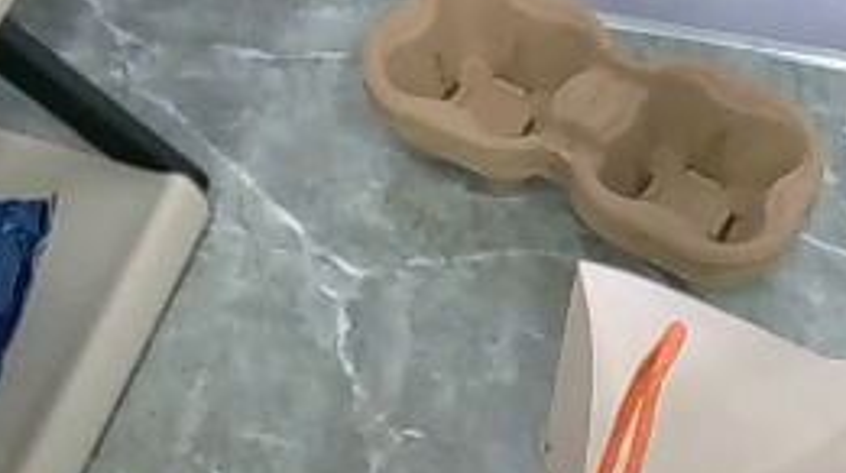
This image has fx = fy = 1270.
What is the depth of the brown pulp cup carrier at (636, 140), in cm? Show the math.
Actual span ≈ 21.6 cm
Edges: (385, 18), (802, 221)
Span in the image = √((802 - 385)² + (221 - 18)²) = 464 px
Distance from the camera = focal length · actual span / span in the image = 1270 · 21.6 / 464 = 59.1 cm
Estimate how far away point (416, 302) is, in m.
0.591
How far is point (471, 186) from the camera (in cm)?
62.6
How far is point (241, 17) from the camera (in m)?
0.661
